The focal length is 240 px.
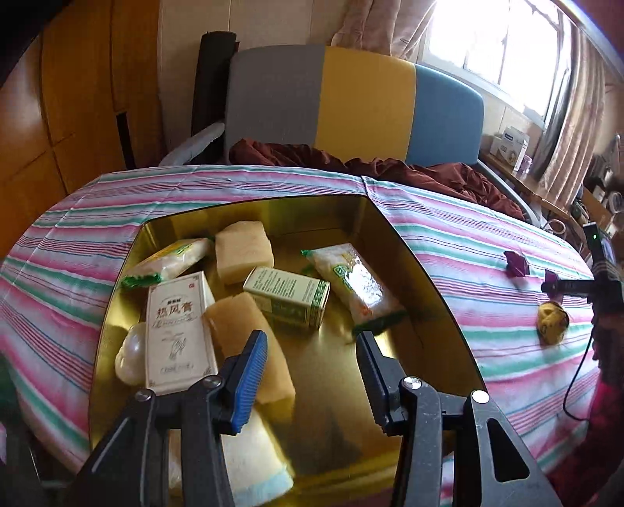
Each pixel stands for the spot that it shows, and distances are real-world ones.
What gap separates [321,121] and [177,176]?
624mm

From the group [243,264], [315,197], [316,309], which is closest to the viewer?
[316,309]

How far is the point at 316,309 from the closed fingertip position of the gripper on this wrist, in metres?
0.062

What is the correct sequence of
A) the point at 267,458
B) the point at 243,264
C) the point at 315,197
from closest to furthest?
1. the point at 267,458
2. the point at 243,264
3. the point at 315,197

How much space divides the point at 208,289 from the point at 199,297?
0.019m

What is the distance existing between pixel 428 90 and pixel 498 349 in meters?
0.997

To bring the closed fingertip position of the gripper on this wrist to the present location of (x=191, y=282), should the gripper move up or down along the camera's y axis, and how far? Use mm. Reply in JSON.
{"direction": "up", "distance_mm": 27}

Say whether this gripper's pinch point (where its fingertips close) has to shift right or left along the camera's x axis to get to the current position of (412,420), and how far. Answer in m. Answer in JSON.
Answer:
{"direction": "right", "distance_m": 0.031}

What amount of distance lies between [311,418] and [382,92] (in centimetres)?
101.4

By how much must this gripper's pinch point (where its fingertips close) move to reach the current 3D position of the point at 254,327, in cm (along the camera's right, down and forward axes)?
(-3.4, -0.1, 1.0)

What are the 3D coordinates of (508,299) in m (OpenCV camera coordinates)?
(0.286, 0.039, 0.256)

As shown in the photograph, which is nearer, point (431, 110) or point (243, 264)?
point (243, 264)

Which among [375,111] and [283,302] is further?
[375,111]

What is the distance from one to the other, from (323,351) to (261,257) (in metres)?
0.101

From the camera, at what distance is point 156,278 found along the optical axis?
6.70 inches

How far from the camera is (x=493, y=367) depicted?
183mm

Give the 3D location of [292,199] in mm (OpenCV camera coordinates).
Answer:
(-21, -83, 265)

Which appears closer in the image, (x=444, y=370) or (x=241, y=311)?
(x=241, y=311)

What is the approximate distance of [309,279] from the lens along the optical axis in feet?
0.691

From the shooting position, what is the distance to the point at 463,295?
0.822 feet

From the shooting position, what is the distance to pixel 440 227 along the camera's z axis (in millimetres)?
351

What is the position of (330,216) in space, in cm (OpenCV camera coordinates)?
(2.4, -6.9, 29.0)

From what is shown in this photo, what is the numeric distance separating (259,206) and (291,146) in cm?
37.0

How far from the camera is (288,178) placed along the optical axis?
1.338ft

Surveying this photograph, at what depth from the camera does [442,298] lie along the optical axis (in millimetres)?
176

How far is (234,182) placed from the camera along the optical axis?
38.8 cm

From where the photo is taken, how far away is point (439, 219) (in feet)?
1.212
